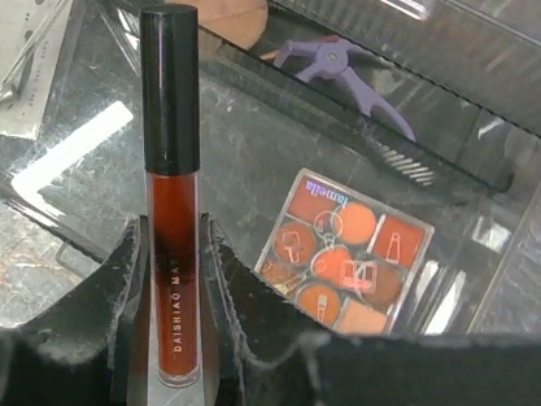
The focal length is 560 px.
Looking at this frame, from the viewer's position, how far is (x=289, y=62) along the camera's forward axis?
1.041 feet

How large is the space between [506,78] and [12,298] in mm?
262

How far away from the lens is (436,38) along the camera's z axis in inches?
7.87

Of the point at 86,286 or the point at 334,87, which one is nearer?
the point at 86,286

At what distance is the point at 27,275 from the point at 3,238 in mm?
26

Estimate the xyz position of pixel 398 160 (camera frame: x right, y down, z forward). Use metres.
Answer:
(0.072, -0.025, 0.337)

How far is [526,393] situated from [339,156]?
11.88 inches

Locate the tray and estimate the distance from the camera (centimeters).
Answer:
(13, 196), 30.6 centimeters

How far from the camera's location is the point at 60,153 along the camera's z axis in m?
0.313

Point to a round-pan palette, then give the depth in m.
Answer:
(343, 250), 0.264 m

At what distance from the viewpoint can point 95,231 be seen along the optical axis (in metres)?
0.309

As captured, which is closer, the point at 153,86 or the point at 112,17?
the point at 153,86

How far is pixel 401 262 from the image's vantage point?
0.874 feet

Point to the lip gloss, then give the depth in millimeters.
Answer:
(170,206), 128 millimeters

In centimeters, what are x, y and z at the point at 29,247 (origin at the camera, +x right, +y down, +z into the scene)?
(-13.7, 2.5, 30.3)

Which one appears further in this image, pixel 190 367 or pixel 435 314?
pixel 435 314

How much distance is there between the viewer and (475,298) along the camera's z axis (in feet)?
1.086

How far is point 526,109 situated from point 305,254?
10.6cm

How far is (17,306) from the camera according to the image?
29.8 centimetres

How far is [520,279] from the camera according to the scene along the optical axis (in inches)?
13.24
